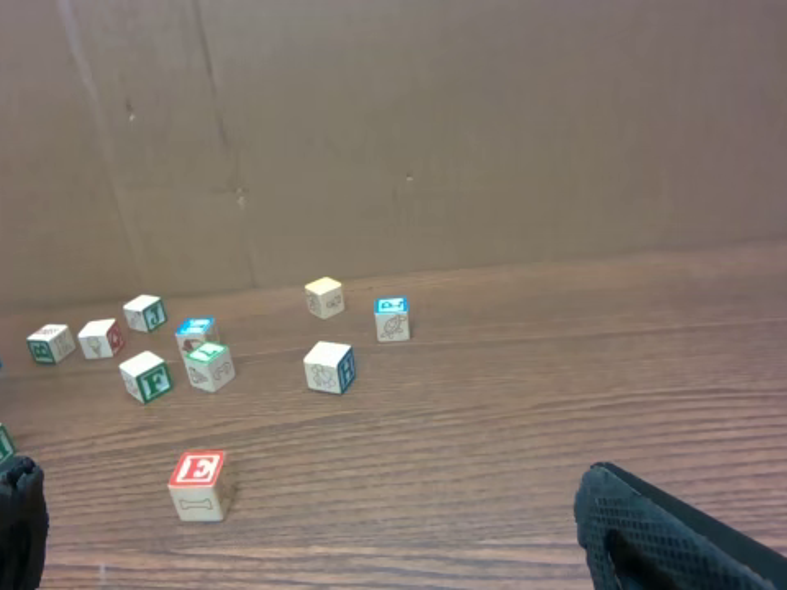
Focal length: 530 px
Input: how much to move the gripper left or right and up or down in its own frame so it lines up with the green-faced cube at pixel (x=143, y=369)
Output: left: 15.7 centimeters, down: 17.8 centimeters
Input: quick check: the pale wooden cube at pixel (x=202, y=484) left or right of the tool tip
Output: left
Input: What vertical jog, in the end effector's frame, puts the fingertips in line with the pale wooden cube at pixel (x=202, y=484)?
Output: down: 17.0 centimeters
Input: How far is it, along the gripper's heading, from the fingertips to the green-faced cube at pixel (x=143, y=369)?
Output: 31.5 centimeters
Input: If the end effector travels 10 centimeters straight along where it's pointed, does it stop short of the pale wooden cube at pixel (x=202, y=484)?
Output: yes
